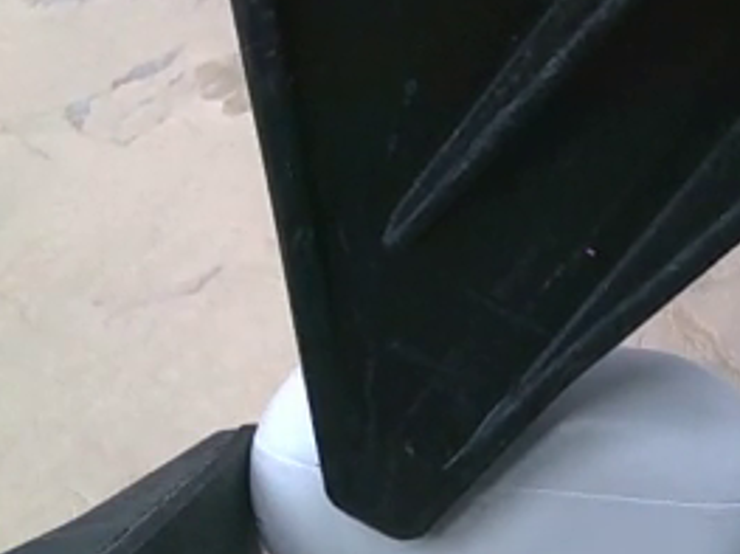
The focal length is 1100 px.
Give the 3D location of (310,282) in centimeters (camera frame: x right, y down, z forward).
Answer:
(-0.5, 0.1, 10.9)

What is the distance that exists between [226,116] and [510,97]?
1.419 feet

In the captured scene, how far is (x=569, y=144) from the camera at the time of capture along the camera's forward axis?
10.2cm

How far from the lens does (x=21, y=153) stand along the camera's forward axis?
1.759 ft

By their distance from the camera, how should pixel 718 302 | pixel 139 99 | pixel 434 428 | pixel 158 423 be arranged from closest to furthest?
1. pixel 434 428
2. pixel 718 302
3. pixel 158 423
4. pixel 139 99

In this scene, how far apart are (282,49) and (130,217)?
1.282 feet

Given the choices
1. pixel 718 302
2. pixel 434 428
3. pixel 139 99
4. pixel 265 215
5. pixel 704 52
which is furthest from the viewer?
pixel 139 99

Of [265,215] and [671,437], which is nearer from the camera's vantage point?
[671,437]

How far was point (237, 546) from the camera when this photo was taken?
139mm

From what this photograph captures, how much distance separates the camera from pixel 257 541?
14.6cm

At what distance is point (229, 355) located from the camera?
399 millimetres

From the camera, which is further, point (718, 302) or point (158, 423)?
point (158, 423)

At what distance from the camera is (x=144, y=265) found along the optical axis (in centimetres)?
45.0

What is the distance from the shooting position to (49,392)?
1.341 feet

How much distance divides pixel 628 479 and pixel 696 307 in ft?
0.817

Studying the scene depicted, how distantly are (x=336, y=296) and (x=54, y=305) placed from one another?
353mm

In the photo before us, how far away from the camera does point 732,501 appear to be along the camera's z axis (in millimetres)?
123

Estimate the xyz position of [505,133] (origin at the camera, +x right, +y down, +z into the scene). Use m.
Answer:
(0.012, -0.013, 0.099)

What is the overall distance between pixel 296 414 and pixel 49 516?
0.252m

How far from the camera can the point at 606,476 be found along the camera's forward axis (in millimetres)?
125

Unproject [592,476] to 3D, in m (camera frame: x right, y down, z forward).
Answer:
(0.026, 0.023, 0.125)

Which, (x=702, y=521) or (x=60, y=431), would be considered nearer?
(x=702, y=521)
